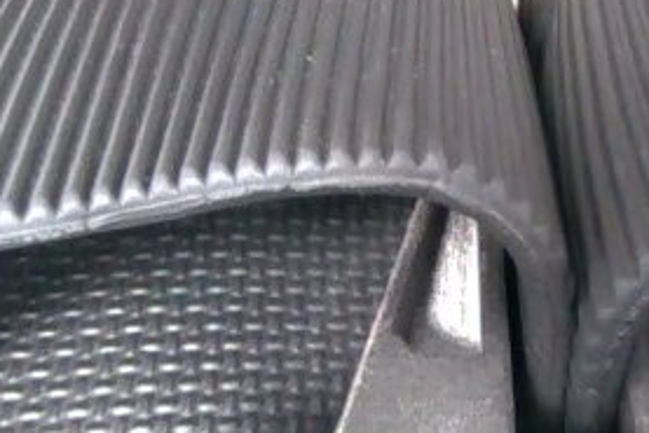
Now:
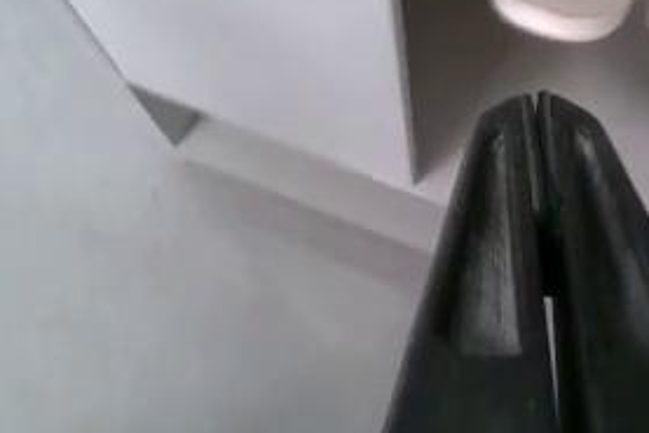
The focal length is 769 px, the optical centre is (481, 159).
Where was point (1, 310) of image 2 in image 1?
out of view
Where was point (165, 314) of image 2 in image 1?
out of view
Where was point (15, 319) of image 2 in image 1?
out of view
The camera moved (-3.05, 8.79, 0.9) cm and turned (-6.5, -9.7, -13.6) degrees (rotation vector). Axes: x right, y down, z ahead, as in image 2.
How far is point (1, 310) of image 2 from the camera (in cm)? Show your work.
Same point in image 1: out of view, so can't triangulate
Depth by eye ≈ 77.9 cm
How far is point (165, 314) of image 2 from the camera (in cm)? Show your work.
Same point in image 1: out of view, so can't triangulate
Depth by eye ≈ 76.6 cm
